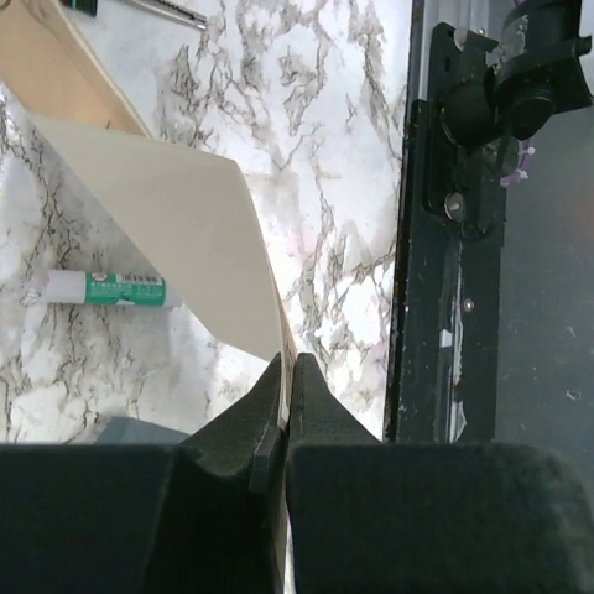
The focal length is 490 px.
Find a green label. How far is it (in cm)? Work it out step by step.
Pixel: (110, 291)
Edge pixels: (86, 288), (165, 291)
Size in the image = sqrt((165 - 86)^2 + (291 - 288)^2) = 79 px
Actual size: about 4.7 cm
Distance from the camera = focal length * actual size / size in the image = 490 * 4.7 / 79 = 29.2 cm
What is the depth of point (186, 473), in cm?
4.1
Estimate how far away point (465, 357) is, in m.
0.472
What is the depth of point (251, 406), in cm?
10.0
